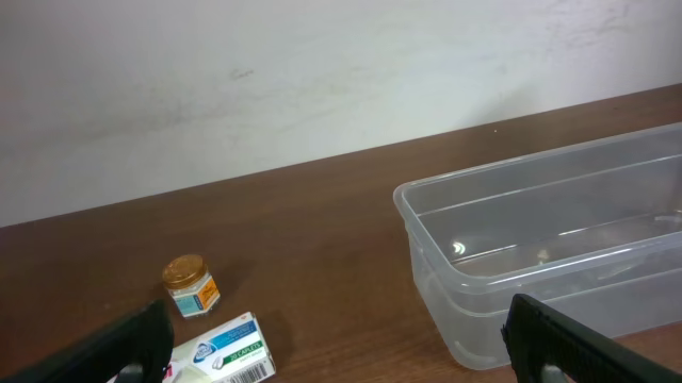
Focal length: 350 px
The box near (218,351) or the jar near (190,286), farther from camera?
jar

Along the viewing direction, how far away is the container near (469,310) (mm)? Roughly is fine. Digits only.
211

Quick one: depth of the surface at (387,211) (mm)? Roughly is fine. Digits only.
447

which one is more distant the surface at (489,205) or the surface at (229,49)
surface at (229,49)

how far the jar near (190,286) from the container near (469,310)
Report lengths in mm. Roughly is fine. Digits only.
240

